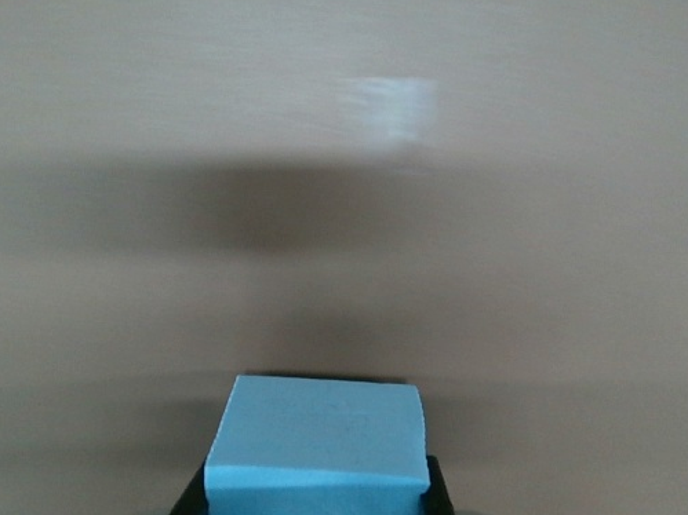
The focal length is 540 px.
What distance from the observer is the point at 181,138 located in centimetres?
17.2

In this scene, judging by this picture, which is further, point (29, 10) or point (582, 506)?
point (582, 506)

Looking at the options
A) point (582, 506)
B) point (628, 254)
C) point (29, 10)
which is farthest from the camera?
point (582, 506)

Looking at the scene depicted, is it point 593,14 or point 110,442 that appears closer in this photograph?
point 593,14

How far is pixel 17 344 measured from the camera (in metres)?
0.183

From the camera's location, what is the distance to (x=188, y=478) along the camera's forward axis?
0.198 metres

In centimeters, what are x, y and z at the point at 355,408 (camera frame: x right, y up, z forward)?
(0.3, -4.6, 16.2)

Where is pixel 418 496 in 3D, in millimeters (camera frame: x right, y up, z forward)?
(19, -60, 131)

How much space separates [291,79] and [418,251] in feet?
0.229

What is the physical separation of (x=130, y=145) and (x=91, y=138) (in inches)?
0.47

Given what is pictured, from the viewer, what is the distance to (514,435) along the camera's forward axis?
0.202m

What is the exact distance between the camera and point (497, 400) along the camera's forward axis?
0.651ft

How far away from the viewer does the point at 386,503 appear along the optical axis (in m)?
0.131

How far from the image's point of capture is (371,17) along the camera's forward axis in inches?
6.60

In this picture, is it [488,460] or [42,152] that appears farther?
[488,460]

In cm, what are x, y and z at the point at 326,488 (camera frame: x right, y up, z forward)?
(-0.4, -5.7, 13.0)

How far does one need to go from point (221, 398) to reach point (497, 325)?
10.3 centimetres

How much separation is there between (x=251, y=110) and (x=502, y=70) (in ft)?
0.267

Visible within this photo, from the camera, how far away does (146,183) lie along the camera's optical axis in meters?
0.174

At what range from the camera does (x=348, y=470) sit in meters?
0.131

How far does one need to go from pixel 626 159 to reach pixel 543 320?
6.2 cm

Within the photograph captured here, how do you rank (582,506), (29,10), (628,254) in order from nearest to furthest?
(29,10), (628,254), (582,506)

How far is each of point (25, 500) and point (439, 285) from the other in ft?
0.566
